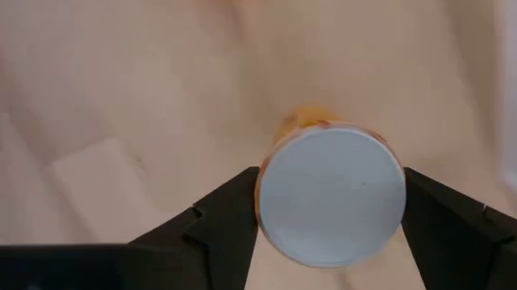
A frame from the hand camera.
Not the length, the width: how wide is the white cap at (328, 205)? I need it in cm. -> Approximately 4.5 centimeters.
